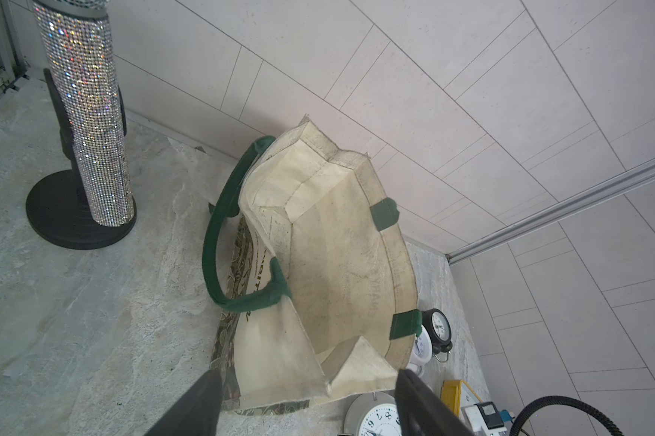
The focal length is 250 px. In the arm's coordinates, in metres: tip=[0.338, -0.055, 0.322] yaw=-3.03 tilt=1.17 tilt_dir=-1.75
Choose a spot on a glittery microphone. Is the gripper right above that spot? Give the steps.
Glittery microphone: pixel (86, 116)
Where the gripper would land: (174, 406)
Gap right in the picture ≈ -0.142 m
Gap up in the picture ≈ 0.166 m
Picture right, in the arm's axes = (cos(yaw), sin(yaw)) = (cos(-3.03), sin(-3.03)) = (-0.994, -0.111)
Picture up, in the arm's axes = (-sin(yaw), cos(yaw)) = (0.111, -0.994)
Move = gap right × picture right + gap up × picture up = -0.142 × (-0.994, -0.111) + 0.166 × (0.111, -0.994) = (0.160, -0.149) m
Target = tip + move = (0.338, -0.055) + (0.160, -0.149) = (0.498, -0.204) m
Distance to move = √(0.160² + (-0.149)²) = 0.219 m
Lined up (within 0.02 m)? 0.219 ≥ 0.02, so no
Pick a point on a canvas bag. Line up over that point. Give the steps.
Canvas bag: pixel (331, 252)
Where the gripper would land: (174, 406)
Gap right in the picture ≈ 0.172 m
Gap up in the picture ≈ 0.205 m
Picture right, in the arm's axes = (cos(yaw), sin(yaw)) = (cos(-3.03), sin(-3.03)) = (-0.994, -0.111)
Picture up, in the arm's axes = (-sin(yaw), cos(yaw)) = (0.111, -0.994)
Move = gap right × picture right + gap up × picture up = 0.172 × (-0.994, -0.111) + 0.205 × (0.111, -0.994) = (-0.148, -0.223) m
Target = tip + move = (0.338, -0.055) + (-0.148, -0.223) = (0.190, -0.278) m
Distance to move = √((-0.148)² + (-0.223)²) = 0.268 m
Lined up already (within 0.02 m)? 0.268 ≥ 0.02, so no
